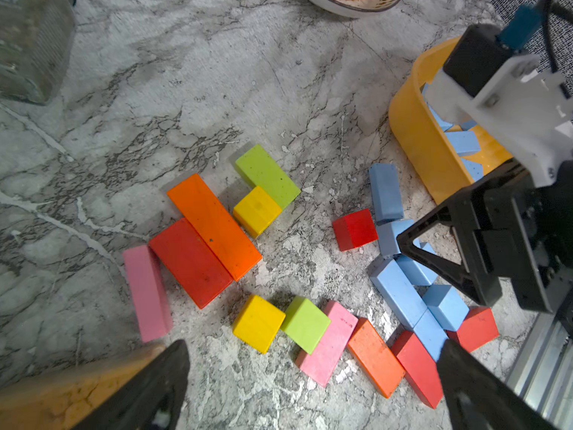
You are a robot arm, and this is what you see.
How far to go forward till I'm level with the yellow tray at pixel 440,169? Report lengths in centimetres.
19.9 cm
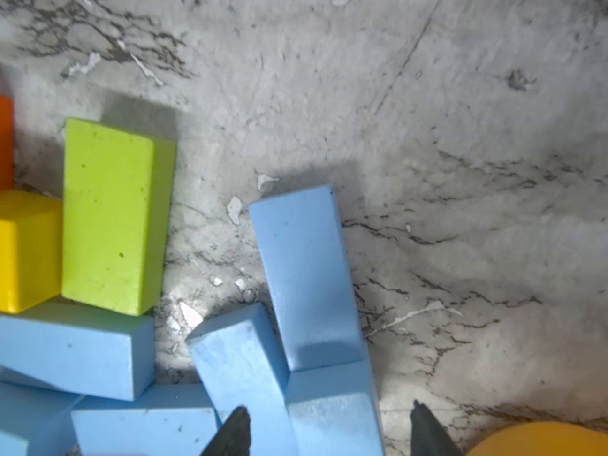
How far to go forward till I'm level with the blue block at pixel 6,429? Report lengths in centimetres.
1.1 cm
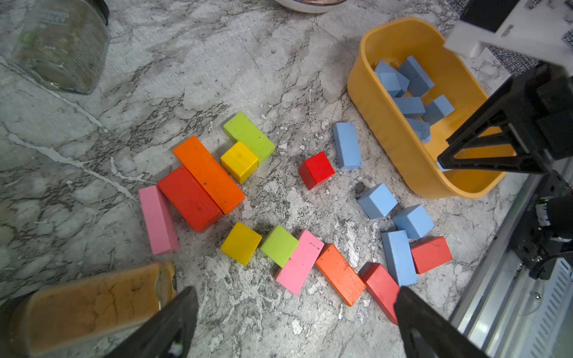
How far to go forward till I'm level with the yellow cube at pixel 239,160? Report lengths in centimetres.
13.7 cm
